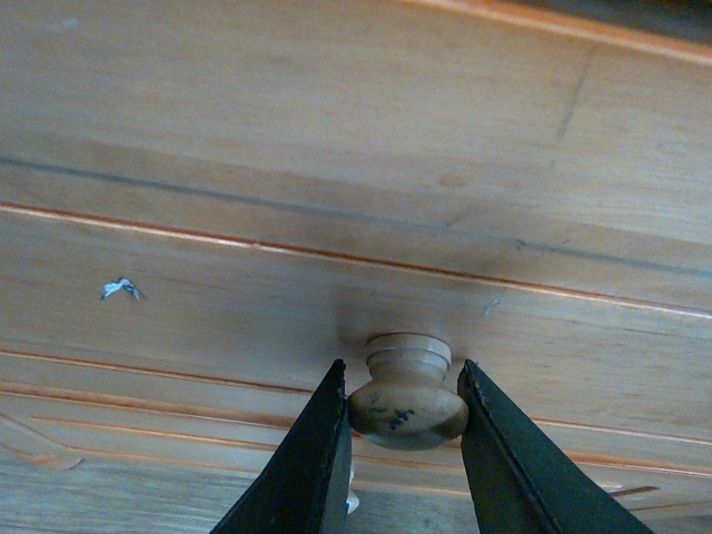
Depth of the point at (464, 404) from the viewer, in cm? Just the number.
8.7
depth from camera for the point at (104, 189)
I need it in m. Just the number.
0.060
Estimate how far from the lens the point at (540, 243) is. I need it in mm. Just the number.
63
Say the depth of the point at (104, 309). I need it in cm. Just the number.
8.7
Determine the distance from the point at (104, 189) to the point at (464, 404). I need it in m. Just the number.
0.072
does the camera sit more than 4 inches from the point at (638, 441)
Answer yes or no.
yes
